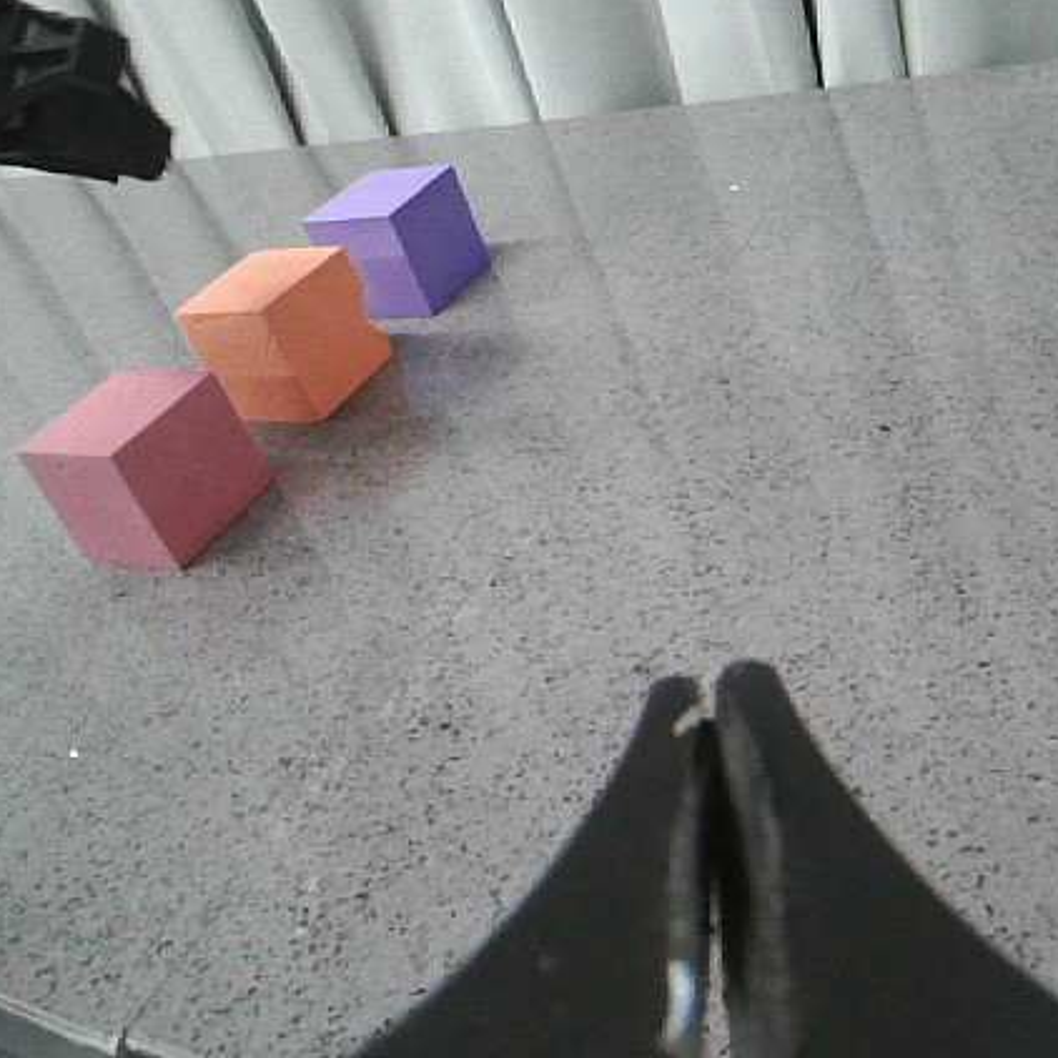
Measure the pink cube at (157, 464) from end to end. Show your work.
True span ≈ 8.0 cm
Endpoints: (69, 525), (234, 412)
Apparent span = √((234 − 69)² + (525 − 412)²) = 200 px
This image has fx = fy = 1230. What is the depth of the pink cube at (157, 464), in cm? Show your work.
Depth = focal length × true span / apparent span = 1230 × 8.0 / 200 = 49.2 cm
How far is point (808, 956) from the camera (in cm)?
6.9
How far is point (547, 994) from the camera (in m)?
0.066
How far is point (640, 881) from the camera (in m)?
0.078
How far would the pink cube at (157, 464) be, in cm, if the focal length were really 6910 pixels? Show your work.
Depth = focal length × true span / apparent span = 6910 × 8.0 / 200 = 276.4 cm
